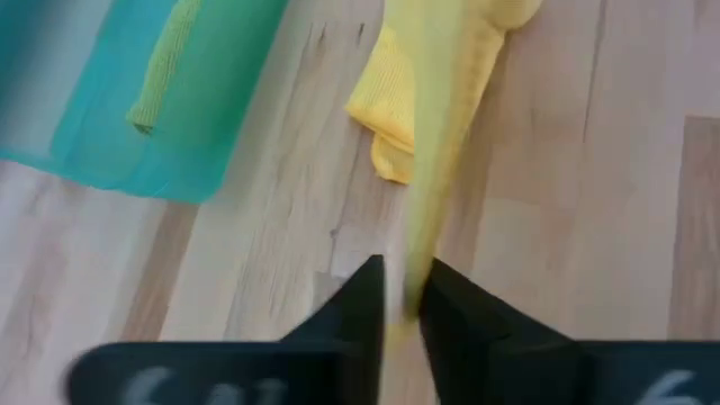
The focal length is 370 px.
At what distance from the camera does pixel (538, 161) appear? Answer in a sentence.
I'd say 7.5 inches.
How far away from the viewer does pixel (128, 207) sit? Tell me briefly.
Estimated at 9.9 inches.
Depth reading at pixel (461, 254)? Tell me briefly.
7.5 inches or so.
Compute the norm of the vector from pixel (640, 150) to pixel (538, 161). Tell me briefly.
Roughly 1.9 inches.
What is the distance between the camera and pixel (677, 205)? Tell me briefly.
6.7 inches, roughly.
depth from camera for pixel (622, 242)
Answer in a sentence.
That's 6.8 inches.
